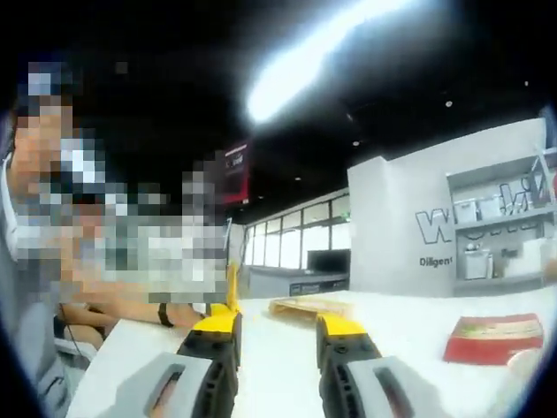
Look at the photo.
| closest to lens, the surface at (387, 247) or the surface at (356, 239) | The surface at (387, 247) |
| estimated 3D distance, the surface at (310, 257) to the surface at (436, 193) | 2.96m |
| deeper object, the surface at (436, 193) vs the surface at (310, 257) | The surface at (310, 257) |
| the surface at (386, 184) camera range | 2.53m |
| farther from viewpoint the surface at (430, 258) vs the surface at (336, 232) | The surface at (336, 232) |
